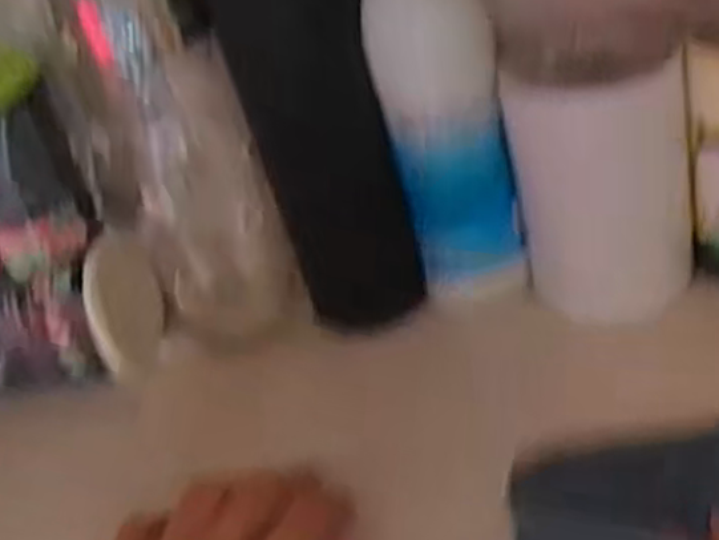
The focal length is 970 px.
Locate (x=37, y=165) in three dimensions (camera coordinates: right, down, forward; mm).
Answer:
(-145, -47, 497)

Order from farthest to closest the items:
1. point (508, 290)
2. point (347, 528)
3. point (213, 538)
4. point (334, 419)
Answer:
point (334, 419)
point (508, 290)
point (347, 528)
point (213, 538)

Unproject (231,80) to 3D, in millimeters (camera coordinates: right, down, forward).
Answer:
(-58, -91, 497)

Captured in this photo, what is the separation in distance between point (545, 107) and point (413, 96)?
0.212 ft

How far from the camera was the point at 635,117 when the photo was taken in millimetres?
476

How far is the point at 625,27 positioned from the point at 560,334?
16.5cm

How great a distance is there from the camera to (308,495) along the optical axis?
410 millimetres

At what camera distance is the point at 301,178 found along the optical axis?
0.519 metres

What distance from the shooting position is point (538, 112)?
0.476 m

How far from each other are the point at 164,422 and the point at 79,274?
126mm

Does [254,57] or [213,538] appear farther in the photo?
[254,57]

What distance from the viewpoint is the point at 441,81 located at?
466 millimetres

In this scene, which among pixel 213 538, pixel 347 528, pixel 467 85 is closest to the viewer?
pixel 213 538

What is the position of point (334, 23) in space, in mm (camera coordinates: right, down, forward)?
(-9, -116, 477)

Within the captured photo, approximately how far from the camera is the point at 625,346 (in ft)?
1.665

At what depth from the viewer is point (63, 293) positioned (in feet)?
1.673

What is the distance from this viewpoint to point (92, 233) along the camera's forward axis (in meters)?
0.524

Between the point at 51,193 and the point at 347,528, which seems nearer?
the point at 347,528

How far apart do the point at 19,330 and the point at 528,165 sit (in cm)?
26.6

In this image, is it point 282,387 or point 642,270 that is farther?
point 282,387

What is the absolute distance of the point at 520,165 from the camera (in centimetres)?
49.3

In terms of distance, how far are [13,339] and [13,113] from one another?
0.114m

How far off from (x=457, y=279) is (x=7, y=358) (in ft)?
0.756
